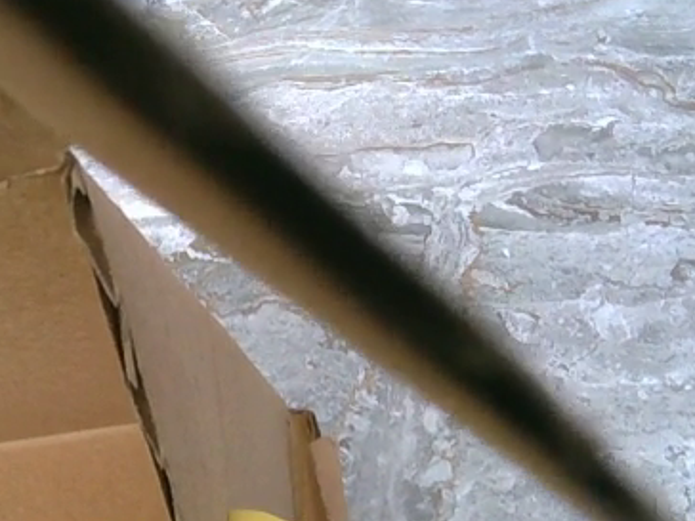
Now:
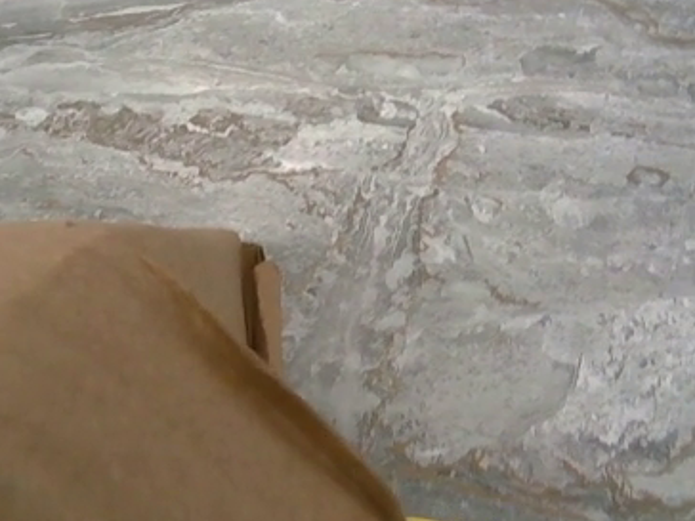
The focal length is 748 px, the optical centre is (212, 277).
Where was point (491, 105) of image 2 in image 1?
[510, 200]
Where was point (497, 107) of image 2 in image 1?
[516, 202]
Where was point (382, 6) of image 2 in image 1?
[378, 93]
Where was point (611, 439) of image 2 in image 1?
out of view
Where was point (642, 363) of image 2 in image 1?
out of view
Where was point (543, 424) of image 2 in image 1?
out of view
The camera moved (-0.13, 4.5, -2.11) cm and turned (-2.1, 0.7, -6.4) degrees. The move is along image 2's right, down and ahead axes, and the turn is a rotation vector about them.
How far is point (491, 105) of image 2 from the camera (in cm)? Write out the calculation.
In image 1: (510, 200)
Lens distortion: small
With the camera's turn undone = (510, 200) rotated by (2.1, -0.7, 6.4) degrees = (509, 206)
Parallax in y = 206 - 105 = 101 px
Pixels from centre = 206 - 277 = -71 px
Depth = (focal length * move down - pixels from centre * move ahead) / parallax = (748 * 4.5 - (-71) * (-2.11)) / 101 = (3366 - 149.81) / 101 = 3216.19 / 101 = 31.8 cm
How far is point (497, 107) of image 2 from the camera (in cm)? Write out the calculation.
In image 1: (516, 202)
Lens distortion: small
With the camera's turn undone = (516, 202) rotated by (2.1, -0.7, 6.4) degrees = (514, 209)
Parallax in y = 209 - 107 = 102 px
Pixels from centre = 209 - 277 = -68 px
Depth = (focal length * move down - pixels from centre * move ahead) / parallax = (748 * 4.5 - (-68) * (-2.11)) / 102 = (3366 - 143.48) / 102 = 3222.52 / 102 = 31.6 cm
